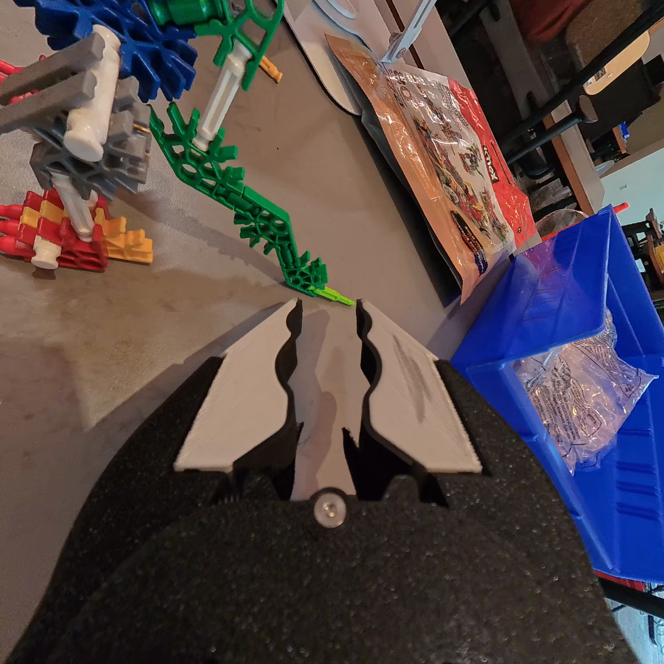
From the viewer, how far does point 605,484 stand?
263 mm

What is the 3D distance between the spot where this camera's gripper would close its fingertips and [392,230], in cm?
12.1

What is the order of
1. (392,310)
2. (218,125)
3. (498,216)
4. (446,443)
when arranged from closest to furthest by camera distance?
(446,443), (218,125), (392,310), (498,216)

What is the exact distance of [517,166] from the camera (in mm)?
1841

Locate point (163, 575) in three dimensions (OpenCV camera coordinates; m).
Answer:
(-0.026, 0.038, 0.043)

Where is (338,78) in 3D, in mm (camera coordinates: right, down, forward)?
(6, -213, 234)

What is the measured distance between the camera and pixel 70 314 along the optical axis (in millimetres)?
104

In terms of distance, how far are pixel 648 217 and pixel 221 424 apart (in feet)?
18.879

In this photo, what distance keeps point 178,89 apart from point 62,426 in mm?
113

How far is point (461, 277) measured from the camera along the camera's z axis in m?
0.237

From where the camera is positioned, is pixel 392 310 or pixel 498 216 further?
pixel 498 216

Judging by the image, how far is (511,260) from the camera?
0.382 metres

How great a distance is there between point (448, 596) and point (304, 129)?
0.810 feet

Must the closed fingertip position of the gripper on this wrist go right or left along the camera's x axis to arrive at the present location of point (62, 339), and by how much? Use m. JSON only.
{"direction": "left", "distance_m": 0.098}

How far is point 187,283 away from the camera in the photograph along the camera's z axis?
0.131 meters

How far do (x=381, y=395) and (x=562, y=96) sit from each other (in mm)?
1351

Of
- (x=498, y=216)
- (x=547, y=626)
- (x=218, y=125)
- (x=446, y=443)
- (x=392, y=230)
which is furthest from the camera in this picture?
(x=498, y=216)

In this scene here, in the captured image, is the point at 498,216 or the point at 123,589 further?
the point at 498,216

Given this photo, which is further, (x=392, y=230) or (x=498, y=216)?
(x=498, y=216)

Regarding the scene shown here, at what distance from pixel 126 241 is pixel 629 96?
2593 mm

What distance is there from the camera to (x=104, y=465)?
0.328 feet

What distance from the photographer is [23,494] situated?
3.45 inches

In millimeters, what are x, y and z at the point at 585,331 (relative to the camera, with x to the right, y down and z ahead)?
(141, 0, 155)

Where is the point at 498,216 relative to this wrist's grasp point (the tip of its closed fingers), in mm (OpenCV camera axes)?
(224, -141, 223)

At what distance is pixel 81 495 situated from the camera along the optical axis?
0.095m

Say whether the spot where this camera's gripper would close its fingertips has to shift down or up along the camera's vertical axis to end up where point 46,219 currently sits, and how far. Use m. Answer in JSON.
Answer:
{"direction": "up", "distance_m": 0.021}

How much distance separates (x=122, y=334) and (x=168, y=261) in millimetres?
38
